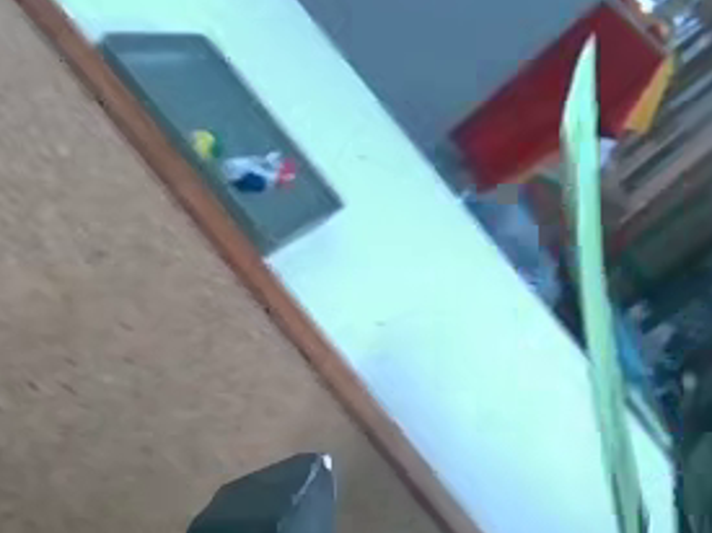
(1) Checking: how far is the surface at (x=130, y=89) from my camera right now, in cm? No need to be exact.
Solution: Approximately 35 cm
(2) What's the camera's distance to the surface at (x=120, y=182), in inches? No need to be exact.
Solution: Approximately 12 in
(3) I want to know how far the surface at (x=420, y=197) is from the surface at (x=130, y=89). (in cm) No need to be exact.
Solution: Approximately 26 cm
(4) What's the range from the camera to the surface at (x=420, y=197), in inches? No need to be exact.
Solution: Approximately 23 in
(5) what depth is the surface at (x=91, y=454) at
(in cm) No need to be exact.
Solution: Approximately 21 cm
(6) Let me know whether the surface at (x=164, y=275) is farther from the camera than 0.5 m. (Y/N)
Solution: N
